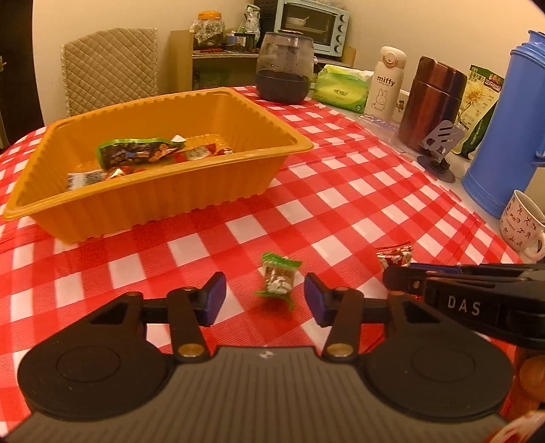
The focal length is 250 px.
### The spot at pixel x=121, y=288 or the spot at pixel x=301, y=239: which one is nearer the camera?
The spot at pixel x=121, y=288 is the nearer one.

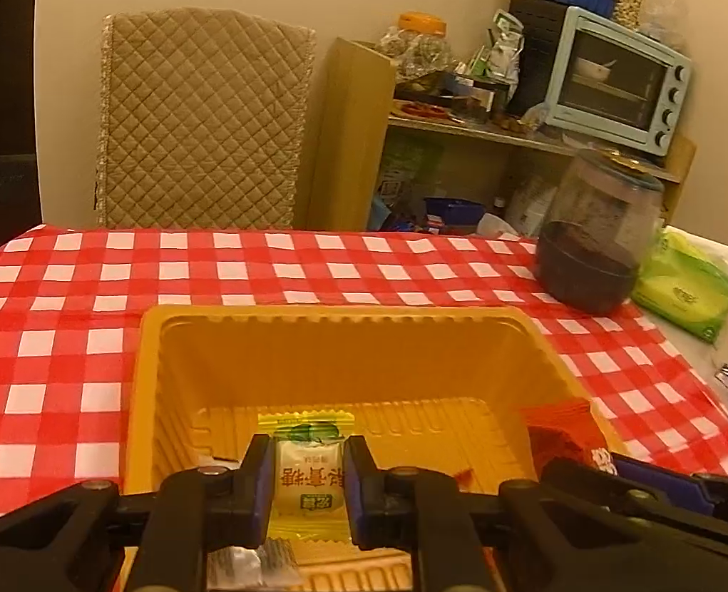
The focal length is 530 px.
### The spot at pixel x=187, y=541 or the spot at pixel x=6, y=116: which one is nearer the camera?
The spot at pixel x=187, y=541 is the nearer one.

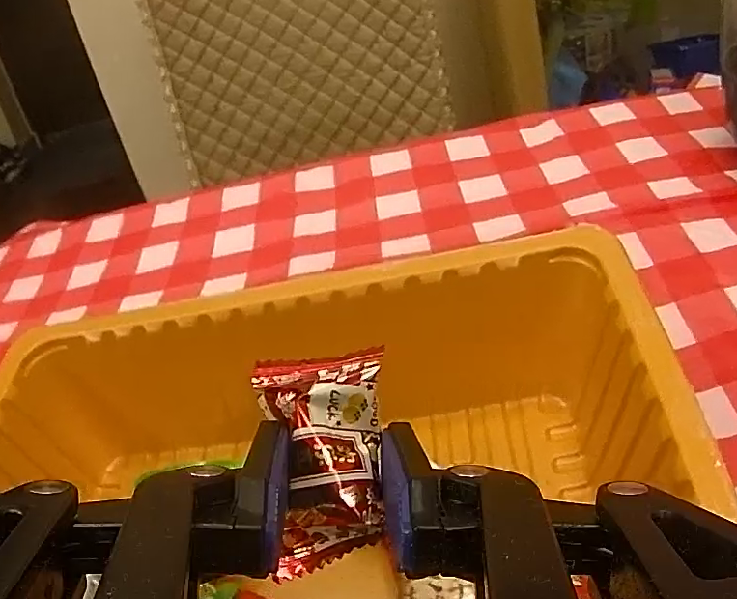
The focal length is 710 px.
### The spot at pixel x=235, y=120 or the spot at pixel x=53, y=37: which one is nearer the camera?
The spot at pixel x=235, y=120 is the nearer one.

